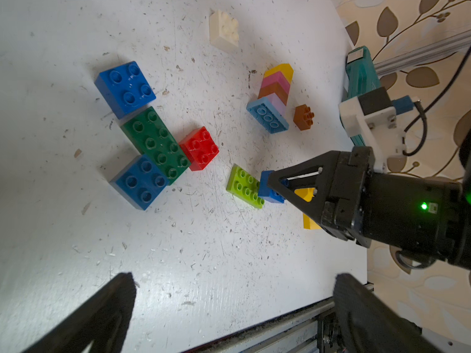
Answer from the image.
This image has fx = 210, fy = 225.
- On which side, left or right, of the fingers is the lime-green long studded plastic brick located at (242, 184)?
- right
- what's the in-plane offset to the lego located at (122, 86) from the tool tip's line
- 88 millimetres left, then 68 millimetres up
- Is the lime-green long studded plastic brick located at (242, 184) beyond where the jaws end up after a 400 millimetres advance along their pointing direction?
- no
- How far to go forward till I'm level with the lego located at (122, 86)?
- approx. 110 millimetres
